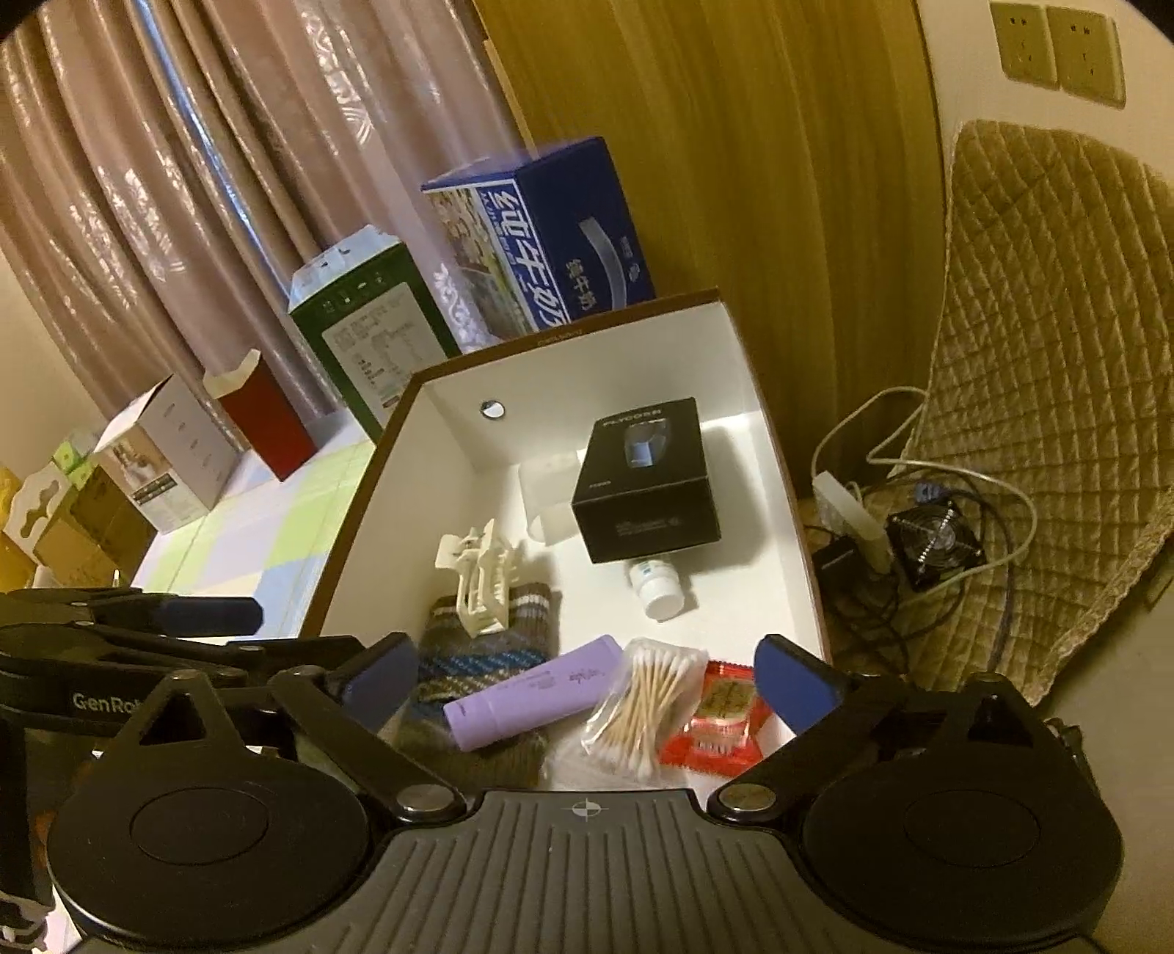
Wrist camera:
In this photo, which edge of the fan faces toward the purple tube: left or right? left
If the goal is to get the fan nearer the photo's vertical midline, should I tap its left or right side? right
If someone viewed this photo upside down, would the purple tube look lower than the fan to them? no
If this photo were turned upside down, which would then appear lower in it: the purple tube or the fan? the fan
